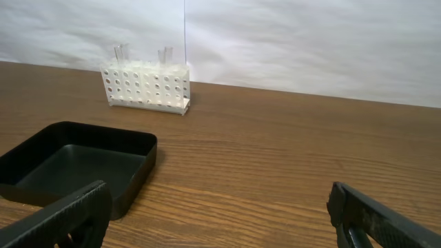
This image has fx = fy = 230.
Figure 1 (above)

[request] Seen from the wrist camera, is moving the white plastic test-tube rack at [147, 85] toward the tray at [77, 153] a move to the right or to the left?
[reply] left
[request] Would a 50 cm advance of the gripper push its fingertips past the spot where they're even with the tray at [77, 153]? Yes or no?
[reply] yes
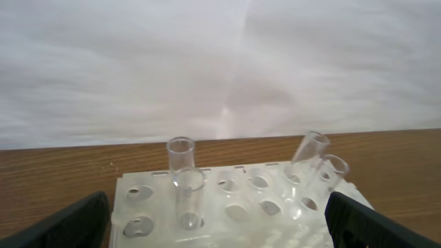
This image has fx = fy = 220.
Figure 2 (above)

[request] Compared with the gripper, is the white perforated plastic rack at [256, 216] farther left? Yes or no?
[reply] no
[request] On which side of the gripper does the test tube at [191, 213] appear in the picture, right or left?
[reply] left
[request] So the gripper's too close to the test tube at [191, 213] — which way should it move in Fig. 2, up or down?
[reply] up
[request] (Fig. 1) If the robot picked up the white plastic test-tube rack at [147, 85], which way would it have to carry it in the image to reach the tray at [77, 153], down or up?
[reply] down
